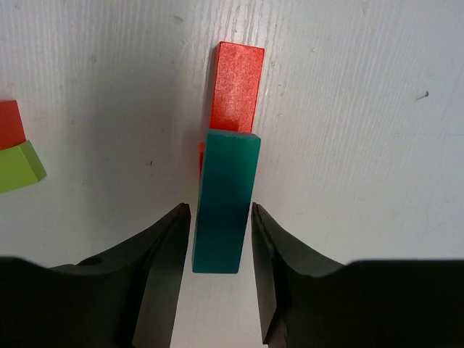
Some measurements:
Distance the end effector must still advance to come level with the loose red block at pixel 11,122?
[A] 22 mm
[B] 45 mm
[B]

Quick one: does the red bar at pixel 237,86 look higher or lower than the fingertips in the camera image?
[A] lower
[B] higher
[B]

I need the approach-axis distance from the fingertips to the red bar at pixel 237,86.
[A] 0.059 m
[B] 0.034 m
[A]

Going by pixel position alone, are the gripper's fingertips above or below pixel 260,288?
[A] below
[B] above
[B]

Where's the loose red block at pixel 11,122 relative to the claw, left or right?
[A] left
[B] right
[A]

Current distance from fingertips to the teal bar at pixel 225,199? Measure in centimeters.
1.3 cm.

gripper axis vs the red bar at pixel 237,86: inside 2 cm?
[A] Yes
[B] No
[B]

